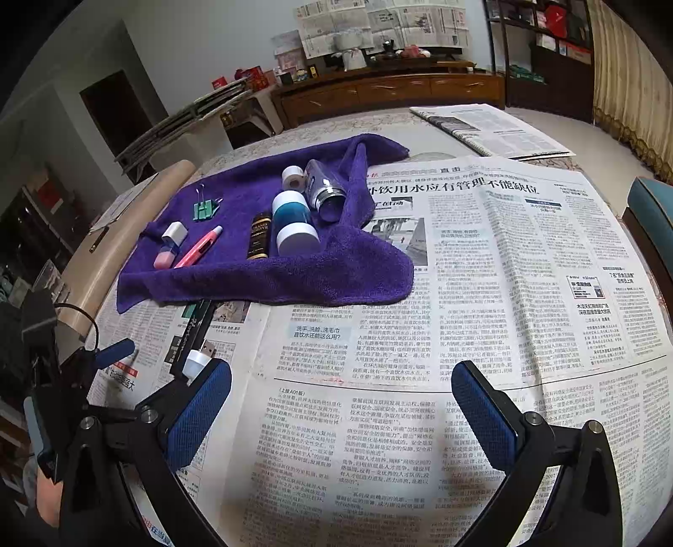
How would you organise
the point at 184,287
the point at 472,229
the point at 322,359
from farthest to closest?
the point at 184,287
the point at 472,229
the point at 322,359

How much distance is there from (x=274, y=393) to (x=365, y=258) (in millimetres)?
115

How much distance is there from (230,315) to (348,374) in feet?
0.400

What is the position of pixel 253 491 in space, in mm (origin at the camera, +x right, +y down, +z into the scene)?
(-57, 133, 124)

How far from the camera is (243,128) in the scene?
72.97 inches

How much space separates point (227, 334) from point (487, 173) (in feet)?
1.044

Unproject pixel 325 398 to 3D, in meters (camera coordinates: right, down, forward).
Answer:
(-0.010, 0.071, 0.155)

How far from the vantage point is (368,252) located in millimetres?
182

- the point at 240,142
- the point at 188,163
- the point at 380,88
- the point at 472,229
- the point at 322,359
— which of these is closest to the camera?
the point at 322,359

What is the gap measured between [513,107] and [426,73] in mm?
788

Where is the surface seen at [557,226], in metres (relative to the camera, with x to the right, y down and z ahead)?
(0.210, -0.060, 0.182)

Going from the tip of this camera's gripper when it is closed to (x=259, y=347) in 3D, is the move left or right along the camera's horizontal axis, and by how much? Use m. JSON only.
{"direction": "left", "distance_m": 0.064}

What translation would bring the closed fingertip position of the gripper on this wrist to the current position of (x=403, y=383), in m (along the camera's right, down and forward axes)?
(0.037, 0.022, 0.020)

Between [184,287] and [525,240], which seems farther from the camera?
[184,287]

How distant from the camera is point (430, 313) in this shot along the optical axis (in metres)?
0.172

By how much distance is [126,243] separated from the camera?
38.1 cm

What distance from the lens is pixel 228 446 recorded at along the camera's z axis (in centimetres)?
14.6

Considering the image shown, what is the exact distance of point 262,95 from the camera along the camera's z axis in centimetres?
156.8

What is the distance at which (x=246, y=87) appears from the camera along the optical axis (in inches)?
53.26

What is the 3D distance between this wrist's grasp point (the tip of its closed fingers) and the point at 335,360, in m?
0.043

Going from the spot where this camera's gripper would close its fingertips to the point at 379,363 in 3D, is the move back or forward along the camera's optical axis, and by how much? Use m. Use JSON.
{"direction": "forward", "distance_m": 0.031}

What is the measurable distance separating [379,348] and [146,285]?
26.9cm

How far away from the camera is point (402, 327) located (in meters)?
0.172

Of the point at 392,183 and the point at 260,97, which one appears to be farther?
the point at 260,97

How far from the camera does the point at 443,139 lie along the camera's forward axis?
1.060 ft

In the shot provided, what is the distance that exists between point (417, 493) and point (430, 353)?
8.9cm

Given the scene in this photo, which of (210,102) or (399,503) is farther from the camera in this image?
(210,102)
